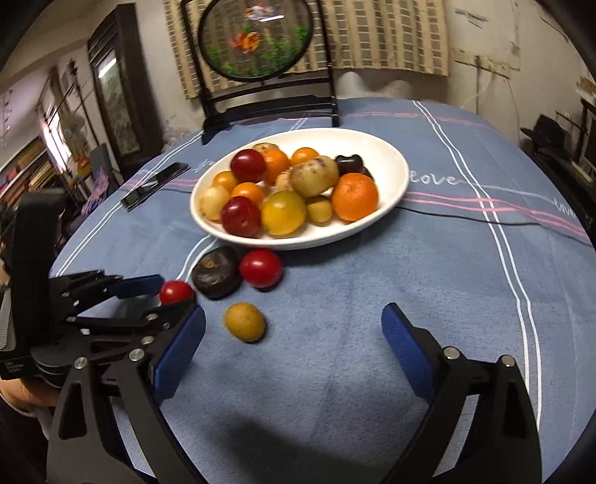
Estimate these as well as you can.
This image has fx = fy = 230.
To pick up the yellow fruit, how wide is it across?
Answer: about 3.1 centimeters
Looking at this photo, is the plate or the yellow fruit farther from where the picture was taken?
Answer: the plate
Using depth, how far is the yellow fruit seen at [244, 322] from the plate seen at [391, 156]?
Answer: about 24.1 centimeters
